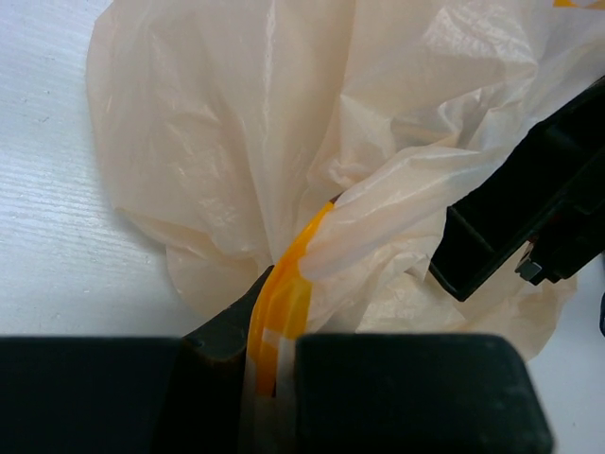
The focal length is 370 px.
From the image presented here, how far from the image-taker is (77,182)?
0.172 m

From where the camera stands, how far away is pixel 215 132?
0.177m

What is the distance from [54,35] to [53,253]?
0.104 m

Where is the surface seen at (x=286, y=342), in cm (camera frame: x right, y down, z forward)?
(-0.2, 2.2, 7.3)

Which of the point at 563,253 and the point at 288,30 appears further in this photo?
the point at 288,30

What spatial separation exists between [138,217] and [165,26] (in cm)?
9.3

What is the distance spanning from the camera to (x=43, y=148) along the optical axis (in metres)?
0.166

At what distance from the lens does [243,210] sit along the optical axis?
0.180m

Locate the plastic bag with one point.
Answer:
(236,141)

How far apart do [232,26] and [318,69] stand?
0.148ft

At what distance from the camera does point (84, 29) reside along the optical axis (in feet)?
0.594

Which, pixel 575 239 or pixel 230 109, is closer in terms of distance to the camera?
pixel 575 239

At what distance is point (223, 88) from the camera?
0.173 metres

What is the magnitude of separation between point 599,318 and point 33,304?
0.534m

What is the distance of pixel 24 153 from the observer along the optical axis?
162 millimetres

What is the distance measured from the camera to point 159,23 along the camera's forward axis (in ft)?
0.575

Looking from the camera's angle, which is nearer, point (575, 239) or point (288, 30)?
point (575, 239)

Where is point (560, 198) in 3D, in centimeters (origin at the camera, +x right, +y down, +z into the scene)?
(8.8, -1.2, 12.3)
